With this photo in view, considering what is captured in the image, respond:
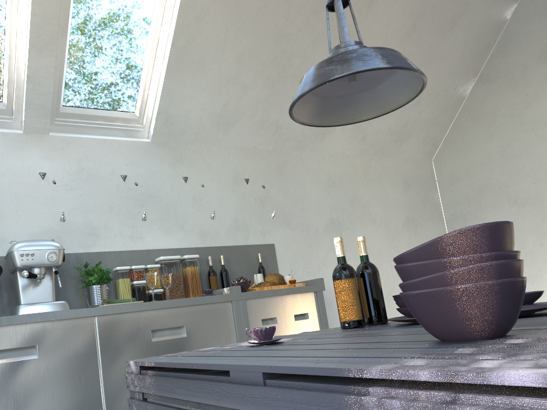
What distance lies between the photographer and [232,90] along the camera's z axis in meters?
4.20

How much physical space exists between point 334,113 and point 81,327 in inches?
77.2

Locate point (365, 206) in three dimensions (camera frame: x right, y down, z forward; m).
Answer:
(0.92, 0.02, 5.29)

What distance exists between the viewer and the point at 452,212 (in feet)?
19.3

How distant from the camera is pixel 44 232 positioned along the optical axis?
3373 mm

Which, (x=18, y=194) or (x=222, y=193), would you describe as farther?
(x=222, y=193)

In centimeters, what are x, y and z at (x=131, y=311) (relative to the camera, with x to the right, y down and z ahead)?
(-89, 66, 302)

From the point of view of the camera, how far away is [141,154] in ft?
13.0

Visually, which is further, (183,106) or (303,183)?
(303,183)

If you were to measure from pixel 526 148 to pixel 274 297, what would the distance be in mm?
3131

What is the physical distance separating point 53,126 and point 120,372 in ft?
6.21

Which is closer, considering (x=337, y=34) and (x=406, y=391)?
(x=406, y=391)

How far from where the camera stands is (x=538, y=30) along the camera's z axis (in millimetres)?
5213

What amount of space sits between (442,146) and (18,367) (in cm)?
498

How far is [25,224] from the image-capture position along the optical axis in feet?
10.9

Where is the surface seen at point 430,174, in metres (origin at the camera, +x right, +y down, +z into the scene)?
(1.76, -0.34, 6.03)

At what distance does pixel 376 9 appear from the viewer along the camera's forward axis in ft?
14.8

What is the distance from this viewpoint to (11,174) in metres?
3.35

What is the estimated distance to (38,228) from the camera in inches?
132

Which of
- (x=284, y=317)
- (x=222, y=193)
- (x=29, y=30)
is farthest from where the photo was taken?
(x=222, y=193)

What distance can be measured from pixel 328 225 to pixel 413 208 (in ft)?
4.11

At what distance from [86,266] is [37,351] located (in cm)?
89

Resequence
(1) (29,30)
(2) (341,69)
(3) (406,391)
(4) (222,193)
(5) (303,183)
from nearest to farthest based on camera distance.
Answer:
(3) (406,391) < (2) (341,69) < (1) (29,30) < (4) (222,193) < (5) (303,183)
